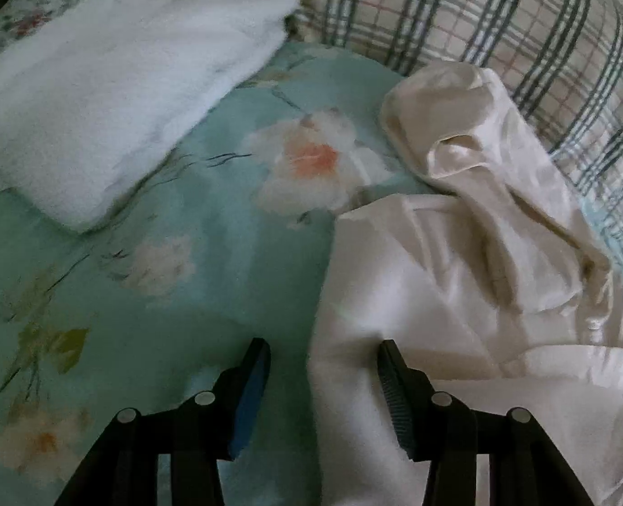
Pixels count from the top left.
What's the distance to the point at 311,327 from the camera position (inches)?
Roughly 5 inches from the viewpoint.
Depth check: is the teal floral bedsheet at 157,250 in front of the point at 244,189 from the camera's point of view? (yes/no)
yes
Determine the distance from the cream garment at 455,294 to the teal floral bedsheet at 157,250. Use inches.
Close to 7 inches.
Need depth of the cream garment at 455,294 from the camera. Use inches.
6 inches, roughly.
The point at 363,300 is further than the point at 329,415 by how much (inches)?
About 1 inch further away.
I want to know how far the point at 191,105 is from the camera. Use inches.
7 inches from the camera.
